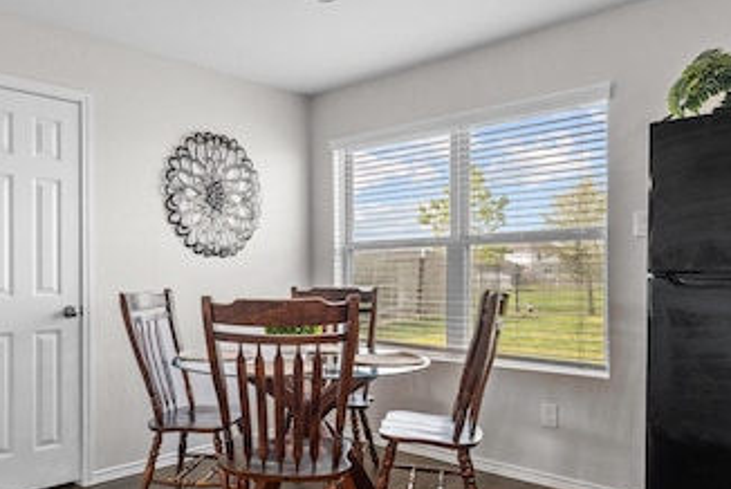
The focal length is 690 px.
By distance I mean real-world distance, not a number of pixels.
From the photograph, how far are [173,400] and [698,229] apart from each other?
2367mm

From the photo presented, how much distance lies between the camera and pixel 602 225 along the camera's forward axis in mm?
3649

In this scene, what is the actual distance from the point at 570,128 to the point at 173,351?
2399 mm

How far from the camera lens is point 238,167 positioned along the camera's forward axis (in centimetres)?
439

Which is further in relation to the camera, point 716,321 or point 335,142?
point 335,142

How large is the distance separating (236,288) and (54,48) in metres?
1.79

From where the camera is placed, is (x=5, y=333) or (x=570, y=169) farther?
(x=570, y=169)

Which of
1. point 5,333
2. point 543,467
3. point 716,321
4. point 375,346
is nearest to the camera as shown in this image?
point 716,321

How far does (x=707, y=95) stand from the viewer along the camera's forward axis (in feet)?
8.80

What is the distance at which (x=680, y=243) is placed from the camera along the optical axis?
2617 mm

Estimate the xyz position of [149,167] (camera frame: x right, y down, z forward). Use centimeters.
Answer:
(-126, -45, 385)

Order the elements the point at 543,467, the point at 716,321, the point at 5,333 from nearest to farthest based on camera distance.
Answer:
the point at 716,321
the point at 5,333
the point at 543,467

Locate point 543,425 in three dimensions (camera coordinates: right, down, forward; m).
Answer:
(0.92, 0.96, 3.76)

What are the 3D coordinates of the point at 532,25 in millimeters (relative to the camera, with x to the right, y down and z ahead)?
(829, -1115, 3750)

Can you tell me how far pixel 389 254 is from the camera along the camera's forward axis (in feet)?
14.9

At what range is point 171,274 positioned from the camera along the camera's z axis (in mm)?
3941

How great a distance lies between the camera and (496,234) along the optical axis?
4.03 meters

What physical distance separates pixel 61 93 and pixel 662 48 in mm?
2926

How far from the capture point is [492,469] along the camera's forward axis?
153 inches

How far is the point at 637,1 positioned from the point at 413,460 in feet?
8.74

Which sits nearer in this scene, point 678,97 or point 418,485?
point 678,97

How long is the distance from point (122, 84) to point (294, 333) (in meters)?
2.12

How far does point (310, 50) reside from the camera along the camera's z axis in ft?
13.0
